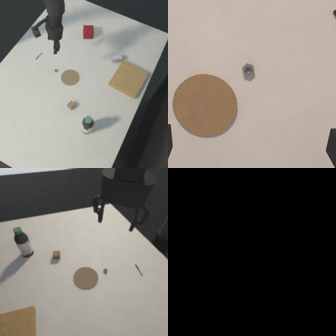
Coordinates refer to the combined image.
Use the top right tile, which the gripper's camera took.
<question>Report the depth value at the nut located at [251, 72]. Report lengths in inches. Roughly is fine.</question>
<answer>13</answer>
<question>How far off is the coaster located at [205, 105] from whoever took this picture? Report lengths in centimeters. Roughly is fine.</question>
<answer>34</answer>
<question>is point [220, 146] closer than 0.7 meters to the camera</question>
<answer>yes</answer>
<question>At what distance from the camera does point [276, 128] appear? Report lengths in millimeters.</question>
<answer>359</answer>
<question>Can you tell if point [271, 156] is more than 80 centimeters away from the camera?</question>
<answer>no</answer>
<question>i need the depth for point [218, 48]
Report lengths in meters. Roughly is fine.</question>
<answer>0.33</answer>
